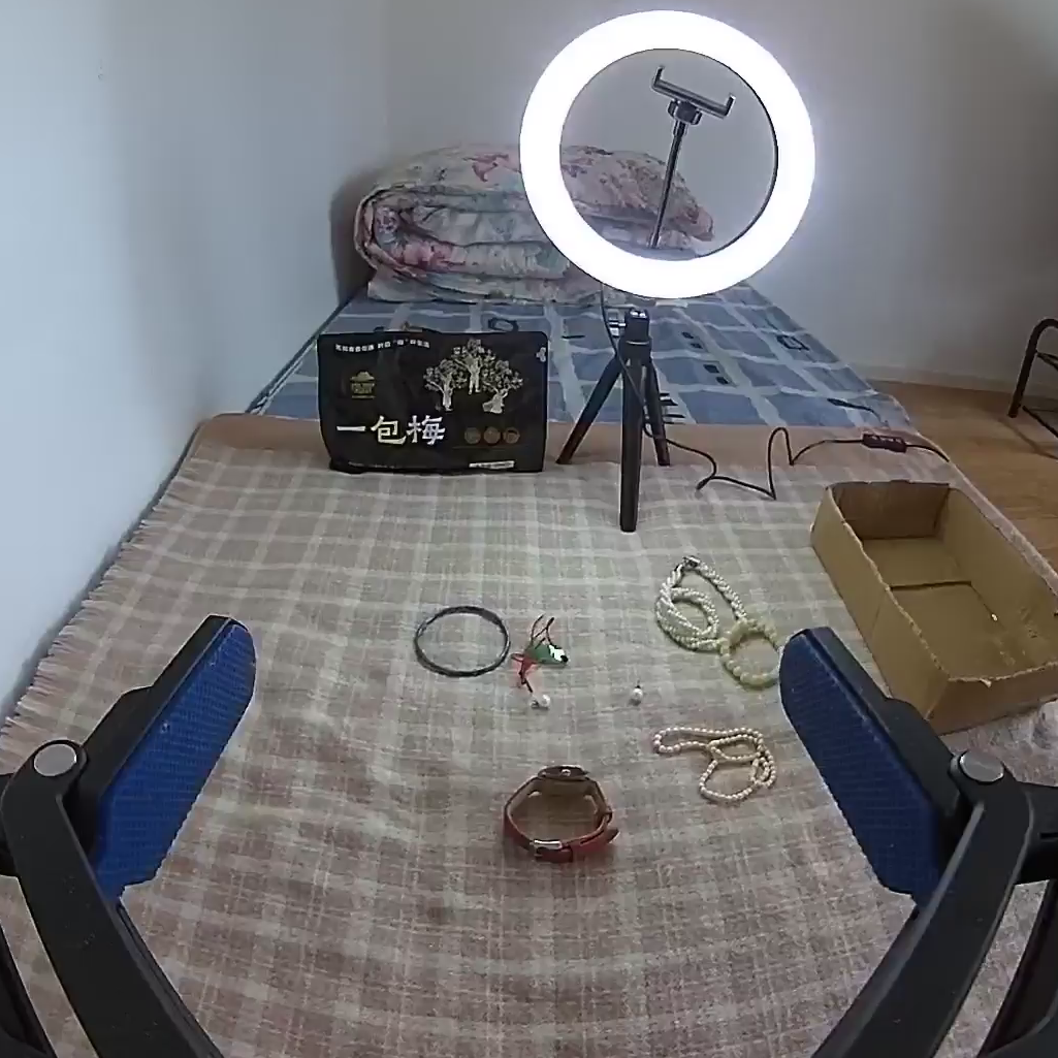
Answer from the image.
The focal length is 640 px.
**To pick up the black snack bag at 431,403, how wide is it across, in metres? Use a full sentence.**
The real width of the black snack bag at 431,403 is roughly 0.144 m.

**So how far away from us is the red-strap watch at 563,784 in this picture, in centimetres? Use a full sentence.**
From the lens, the red-strap watch at 563,784 is about 33.2 cm away.

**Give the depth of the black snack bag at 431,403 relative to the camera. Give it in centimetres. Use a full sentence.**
Along the camera's viewing axis, the black snack bag at 431,403 is 64.1 cm out.

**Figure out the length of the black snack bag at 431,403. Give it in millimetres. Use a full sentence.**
At full length, the black snack bag at 431,403 measures close to 233 mm.

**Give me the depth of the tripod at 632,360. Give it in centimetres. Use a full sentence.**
The camera is separated from the tripod at 632,360 by 59.2 cm.

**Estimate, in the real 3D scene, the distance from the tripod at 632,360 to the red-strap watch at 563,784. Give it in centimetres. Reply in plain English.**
Straight-line distance, the tripod at 632,360 to the red-strap watch at 563,784: 39.0 cm.

